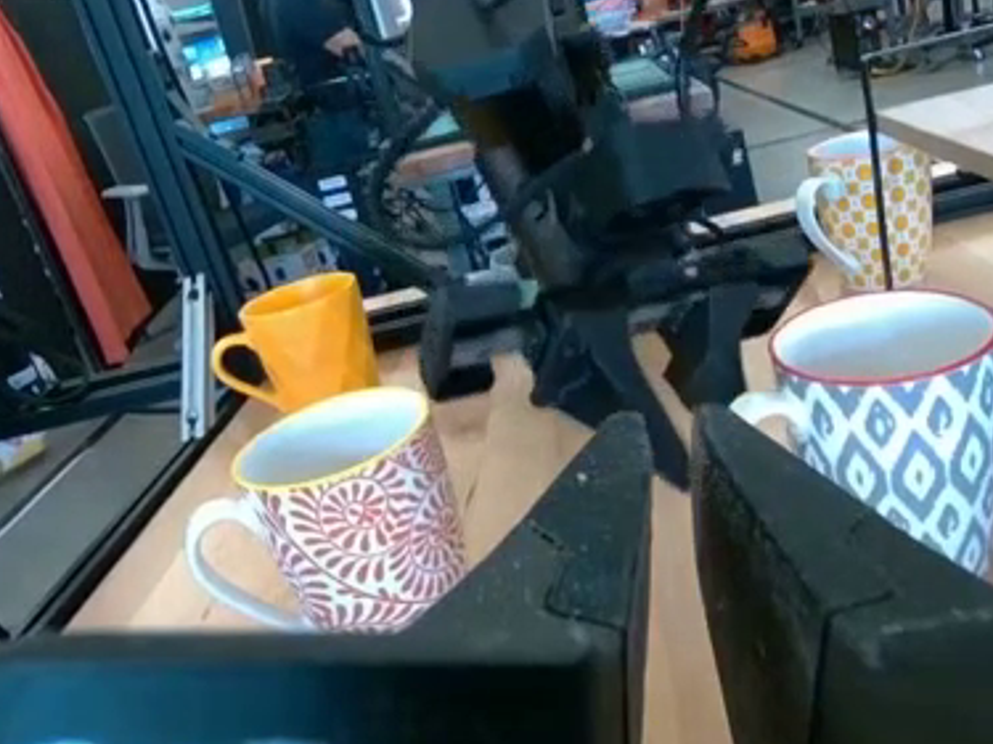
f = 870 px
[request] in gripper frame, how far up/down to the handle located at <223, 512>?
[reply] 13.7 cm down
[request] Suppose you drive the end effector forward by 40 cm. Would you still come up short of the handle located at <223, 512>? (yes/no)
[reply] no
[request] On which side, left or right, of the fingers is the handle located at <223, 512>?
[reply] left
